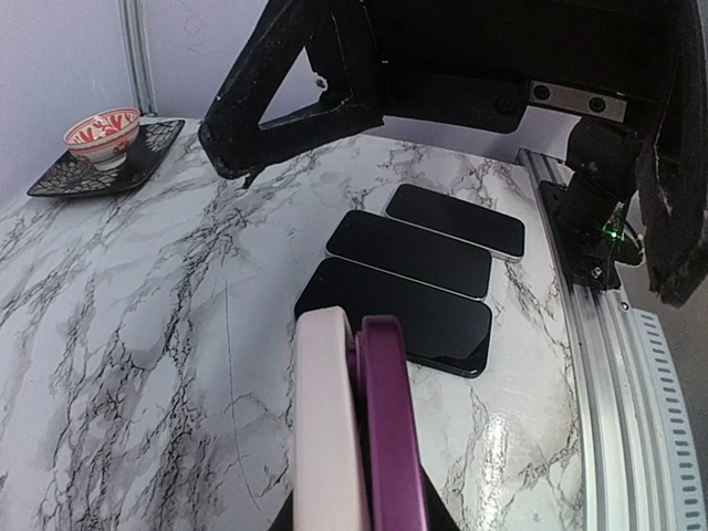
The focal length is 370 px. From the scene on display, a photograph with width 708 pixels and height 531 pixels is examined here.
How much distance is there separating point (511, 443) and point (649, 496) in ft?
0.41

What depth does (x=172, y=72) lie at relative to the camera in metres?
0.59

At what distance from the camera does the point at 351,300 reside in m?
0.29

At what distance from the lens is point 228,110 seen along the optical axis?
0.07 m

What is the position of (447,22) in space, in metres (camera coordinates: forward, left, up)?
(0.098, -0.027, 0.079)

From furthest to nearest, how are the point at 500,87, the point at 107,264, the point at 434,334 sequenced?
the point at 107,264 → the point at 434,334 → the point at 500,87

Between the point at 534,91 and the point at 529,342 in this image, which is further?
the point at 529,342

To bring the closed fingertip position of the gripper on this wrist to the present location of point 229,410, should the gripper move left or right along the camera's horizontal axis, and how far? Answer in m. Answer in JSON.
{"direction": "left", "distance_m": 0.086}

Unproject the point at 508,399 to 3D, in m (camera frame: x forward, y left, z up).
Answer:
(0.239, -0.104, -0.089)

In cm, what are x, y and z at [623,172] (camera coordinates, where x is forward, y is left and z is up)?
(28.9, -25.2, 9.7)

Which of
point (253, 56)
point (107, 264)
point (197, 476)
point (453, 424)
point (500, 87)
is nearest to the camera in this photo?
point (253, 56)

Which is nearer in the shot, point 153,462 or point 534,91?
point 534,91

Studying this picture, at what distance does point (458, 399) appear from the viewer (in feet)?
0.78

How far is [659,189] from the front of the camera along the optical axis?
64mm

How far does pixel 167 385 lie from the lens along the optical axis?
0.23 metres

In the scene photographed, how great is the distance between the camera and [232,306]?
28.2cm

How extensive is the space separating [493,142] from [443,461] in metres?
0.51

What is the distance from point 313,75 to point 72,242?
434 millimetres

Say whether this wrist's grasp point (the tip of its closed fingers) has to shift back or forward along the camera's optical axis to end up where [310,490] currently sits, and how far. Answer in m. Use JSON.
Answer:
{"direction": "back", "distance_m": 0.041}

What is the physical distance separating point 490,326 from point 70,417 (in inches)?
12.71

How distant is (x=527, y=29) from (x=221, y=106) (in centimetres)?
8.8

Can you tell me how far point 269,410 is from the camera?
0.22m

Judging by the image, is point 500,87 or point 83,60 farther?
point 83,60

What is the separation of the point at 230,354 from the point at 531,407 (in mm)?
218

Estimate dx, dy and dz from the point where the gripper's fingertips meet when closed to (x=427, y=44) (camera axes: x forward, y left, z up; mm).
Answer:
(15, -21, 129)

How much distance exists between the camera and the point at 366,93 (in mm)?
119

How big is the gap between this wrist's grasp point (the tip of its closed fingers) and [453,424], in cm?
15.2
